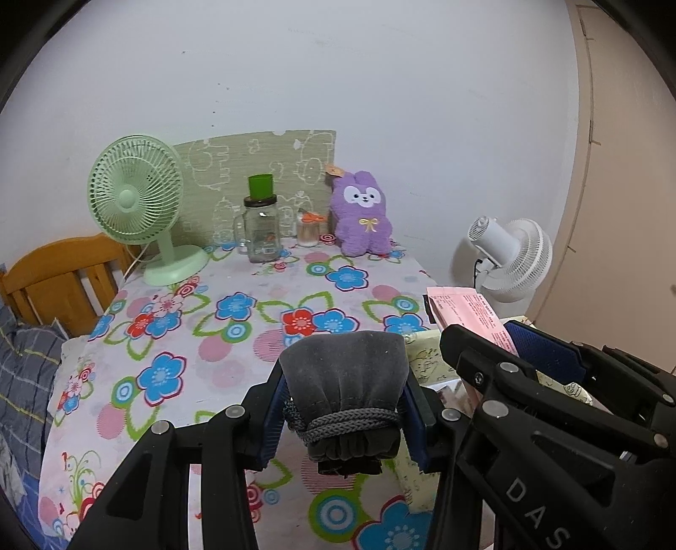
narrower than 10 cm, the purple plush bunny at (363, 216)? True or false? false
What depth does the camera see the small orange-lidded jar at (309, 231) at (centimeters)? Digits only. 60.9
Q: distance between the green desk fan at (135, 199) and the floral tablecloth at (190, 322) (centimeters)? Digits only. 24.3
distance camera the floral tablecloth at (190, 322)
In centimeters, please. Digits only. 38.7
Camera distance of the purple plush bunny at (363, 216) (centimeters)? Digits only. 57.1
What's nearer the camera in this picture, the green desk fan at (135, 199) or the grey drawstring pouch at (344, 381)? grey drawstring pouch
